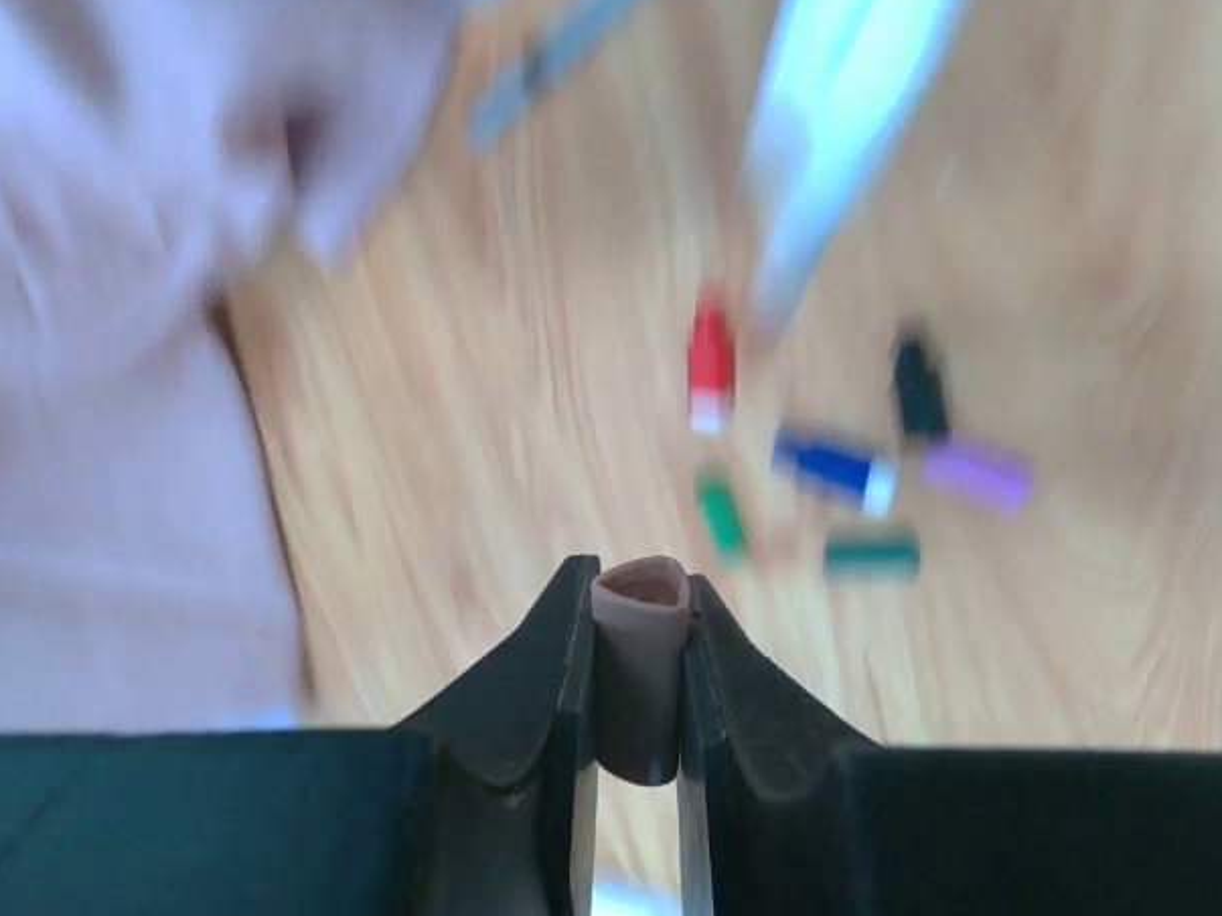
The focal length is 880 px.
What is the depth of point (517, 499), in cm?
38.9
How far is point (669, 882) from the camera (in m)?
0.451
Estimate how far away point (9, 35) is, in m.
0.207
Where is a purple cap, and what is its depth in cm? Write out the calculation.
Location: (971, 471)
Edges: (925, 455), (1028, 489)
Size in the image = √((1028 − 925)² + (489 − 455)²) = 108 px
Physical size ≈ 3.0 cm
Depth = focal length × physical size ÷ size in the image = 880 × 3.0 ÷ 108 = 24.4 cm
